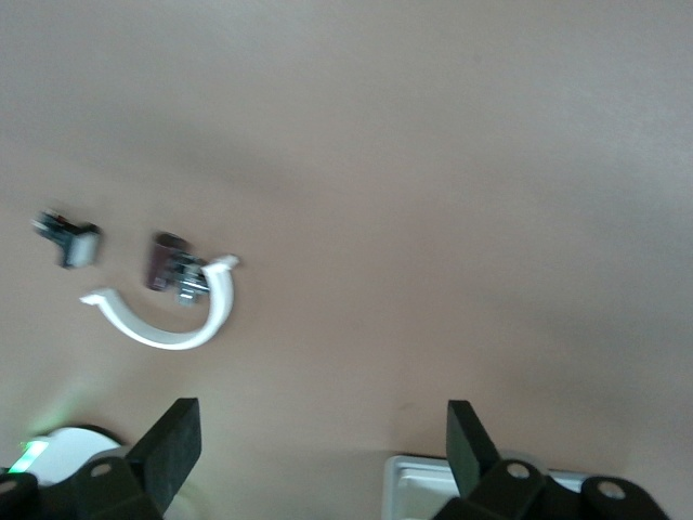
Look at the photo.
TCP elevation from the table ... 0.280 meters
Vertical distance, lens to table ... 0.402 meters
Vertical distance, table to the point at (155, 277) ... 0.026 meters
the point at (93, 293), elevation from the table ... 0.018 meters
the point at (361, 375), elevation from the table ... 0.000 meters
